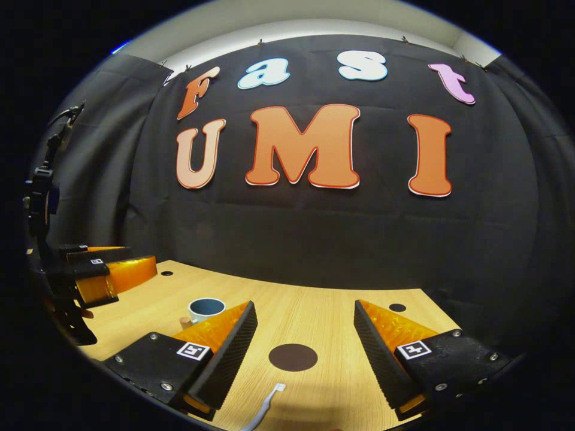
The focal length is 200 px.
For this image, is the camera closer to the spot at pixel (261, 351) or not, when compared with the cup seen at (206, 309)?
yes
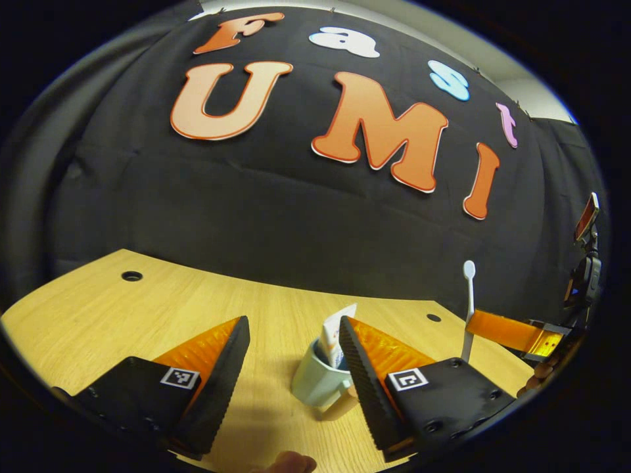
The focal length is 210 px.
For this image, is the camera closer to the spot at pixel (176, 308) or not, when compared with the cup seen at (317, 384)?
no
